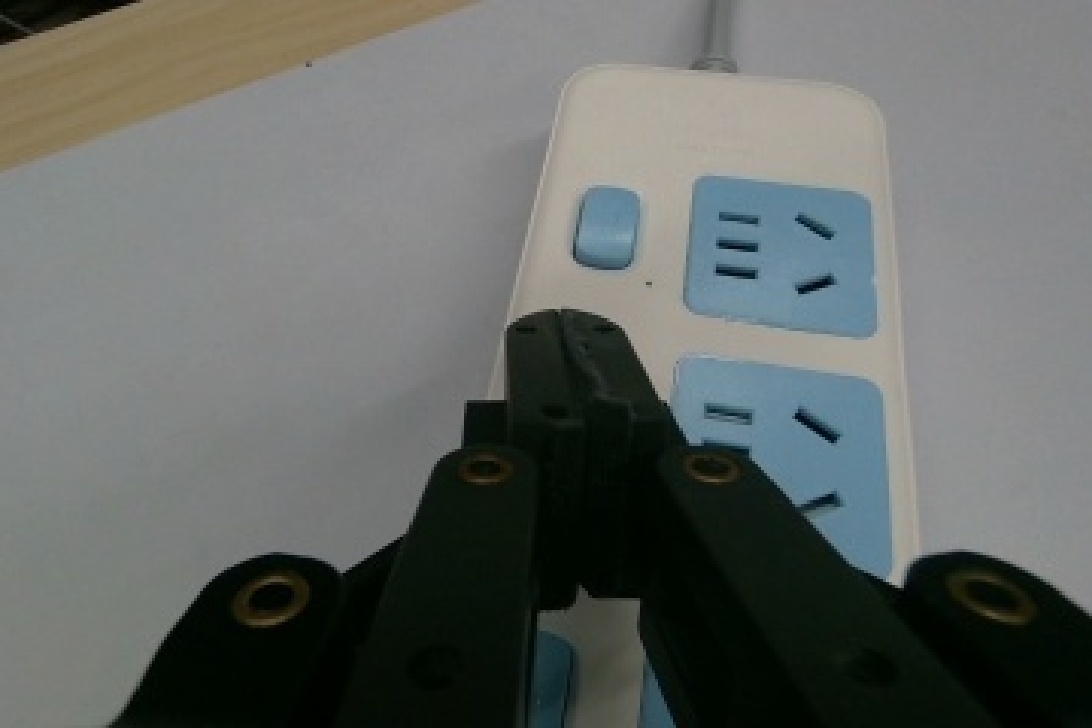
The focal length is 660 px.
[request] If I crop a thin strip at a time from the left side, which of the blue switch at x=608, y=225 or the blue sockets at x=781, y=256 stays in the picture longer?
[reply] the blue sockets
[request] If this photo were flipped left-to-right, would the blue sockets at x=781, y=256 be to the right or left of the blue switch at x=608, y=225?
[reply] left
